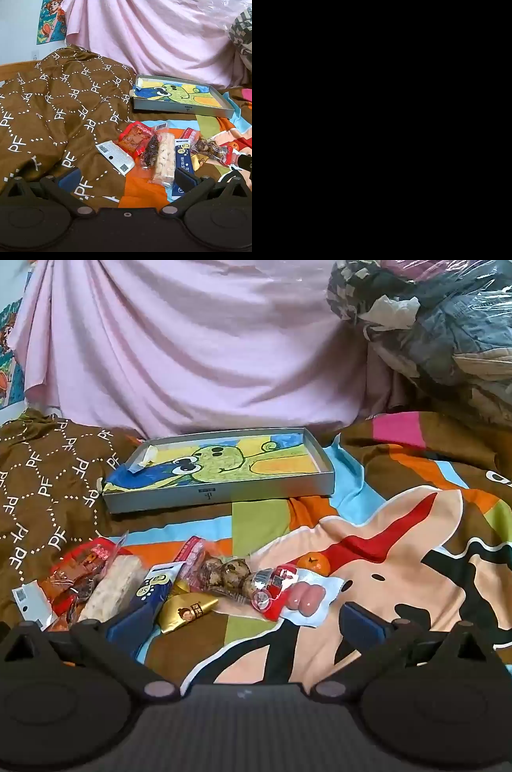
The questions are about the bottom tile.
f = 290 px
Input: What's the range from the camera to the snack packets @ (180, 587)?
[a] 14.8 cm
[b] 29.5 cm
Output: [b] 29.5 cm
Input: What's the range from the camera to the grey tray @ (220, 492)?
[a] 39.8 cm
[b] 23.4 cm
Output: [a] 39.8 cm
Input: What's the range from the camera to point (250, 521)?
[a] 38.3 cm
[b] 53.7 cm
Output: [a] 38.3 cm
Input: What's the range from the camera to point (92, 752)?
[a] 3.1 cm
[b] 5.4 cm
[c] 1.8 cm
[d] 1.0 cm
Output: [a] 3.1 cm
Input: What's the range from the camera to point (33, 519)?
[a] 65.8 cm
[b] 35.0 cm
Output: [b] 35.0 cm
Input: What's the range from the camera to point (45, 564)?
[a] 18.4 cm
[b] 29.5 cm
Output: [b] 29.5 cm
